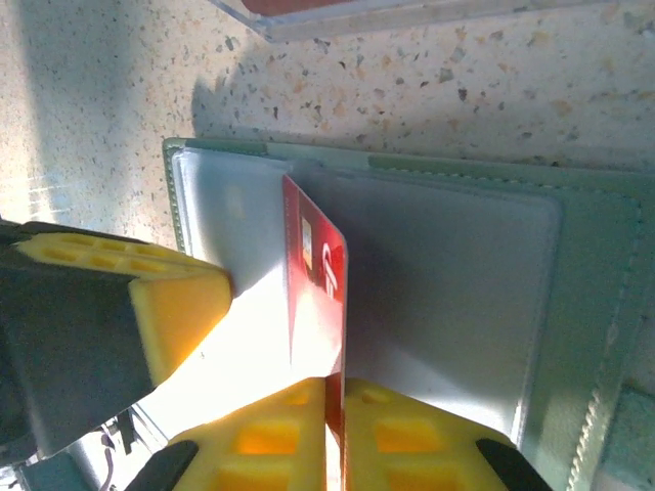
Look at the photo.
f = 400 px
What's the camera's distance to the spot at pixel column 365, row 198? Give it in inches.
around 4.2 in
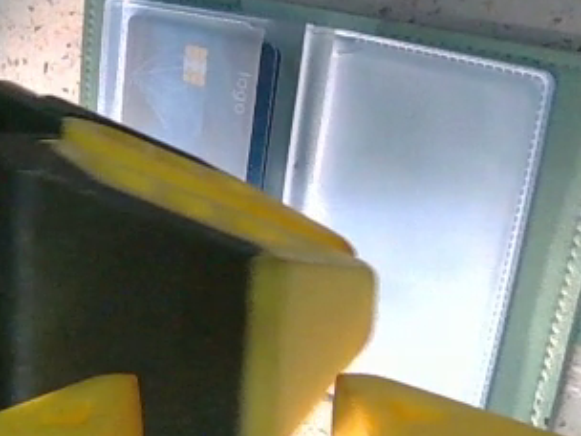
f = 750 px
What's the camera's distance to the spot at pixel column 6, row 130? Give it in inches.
around 5.1 in
